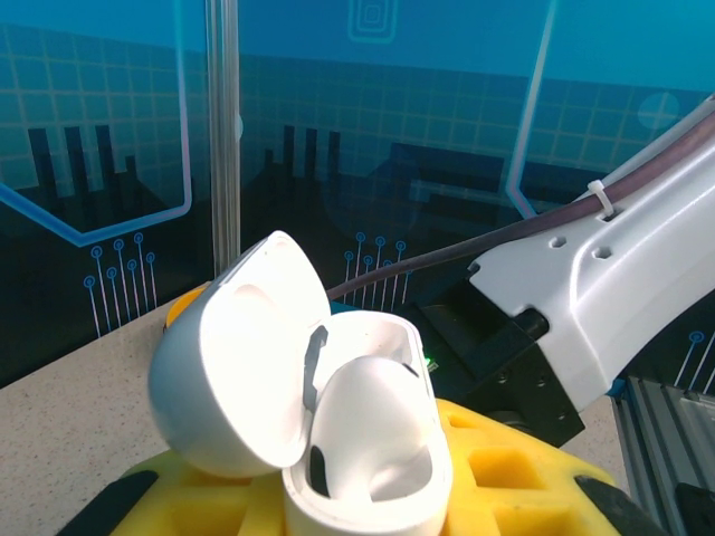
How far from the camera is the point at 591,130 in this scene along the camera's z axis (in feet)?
1.890

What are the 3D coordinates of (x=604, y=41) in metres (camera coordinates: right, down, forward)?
(0.311, -0.283, 0.540)

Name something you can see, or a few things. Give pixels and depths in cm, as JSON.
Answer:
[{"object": "glossy white rounded charging case", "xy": [336, 424], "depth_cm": 6.0}]

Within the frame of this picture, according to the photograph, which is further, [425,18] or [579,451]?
[425,18]

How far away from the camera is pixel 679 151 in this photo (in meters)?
0.171

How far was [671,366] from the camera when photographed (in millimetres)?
627

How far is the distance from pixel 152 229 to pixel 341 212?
310 mm

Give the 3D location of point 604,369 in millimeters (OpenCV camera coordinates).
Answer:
(95, 39, 166)

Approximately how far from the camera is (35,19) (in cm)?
48.1

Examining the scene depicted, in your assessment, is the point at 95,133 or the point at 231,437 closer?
the point at 231,437

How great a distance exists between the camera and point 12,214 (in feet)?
1.643

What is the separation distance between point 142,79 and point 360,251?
1.390ft

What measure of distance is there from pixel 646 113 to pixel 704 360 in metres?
0.354

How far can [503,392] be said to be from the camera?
6.03 inches

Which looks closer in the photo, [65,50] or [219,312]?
[219,312]

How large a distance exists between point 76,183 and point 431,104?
502 mm

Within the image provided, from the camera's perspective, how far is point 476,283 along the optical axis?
0.188 meters

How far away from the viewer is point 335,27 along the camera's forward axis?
2.159 ft
